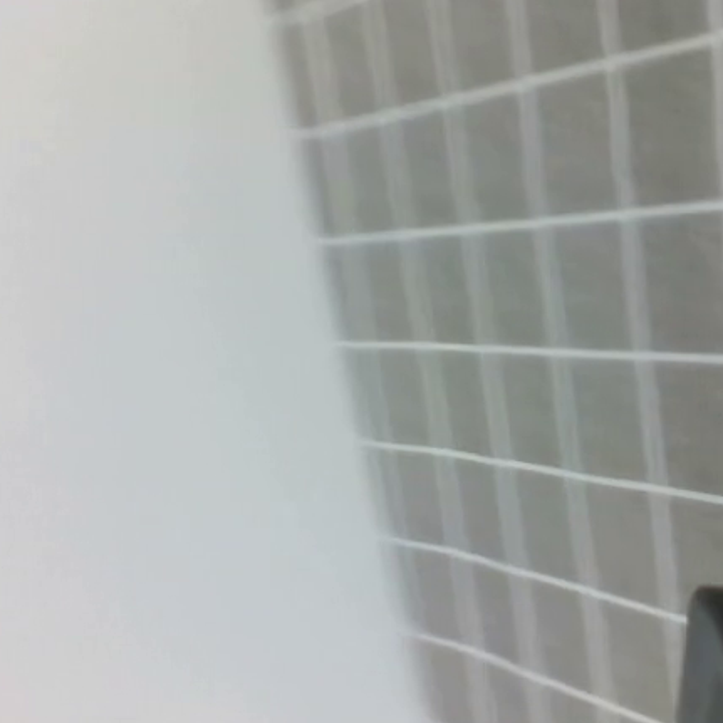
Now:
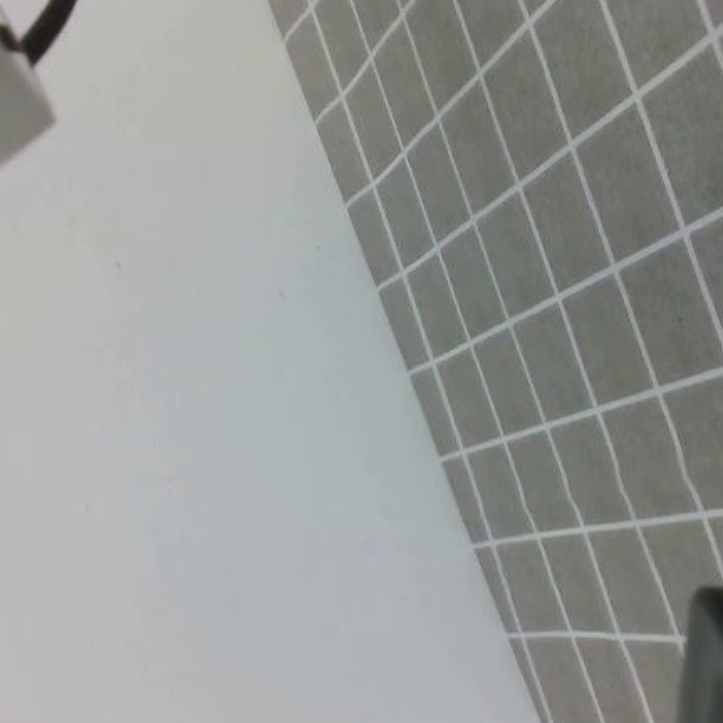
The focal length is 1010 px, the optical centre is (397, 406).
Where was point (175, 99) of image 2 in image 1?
out of view
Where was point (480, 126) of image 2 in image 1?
out of view
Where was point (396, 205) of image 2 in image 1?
out of view
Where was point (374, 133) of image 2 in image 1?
out of view
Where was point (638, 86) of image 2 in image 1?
out of view
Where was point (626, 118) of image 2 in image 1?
out of view
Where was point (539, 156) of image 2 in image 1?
out of view
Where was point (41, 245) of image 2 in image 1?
out of view
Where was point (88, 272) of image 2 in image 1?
out of view
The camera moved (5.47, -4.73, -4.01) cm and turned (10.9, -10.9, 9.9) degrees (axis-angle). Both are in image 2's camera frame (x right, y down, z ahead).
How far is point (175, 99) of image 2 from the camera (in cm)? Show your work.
Same point in image 1: out of view, so can't triangulate
Estimated depth ≈ 51.7 cm
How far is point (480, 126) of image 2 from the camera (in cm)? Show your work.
Same point in image 1: out of view, so can't triangulate
Estimated depth ≈ 43.9 cm
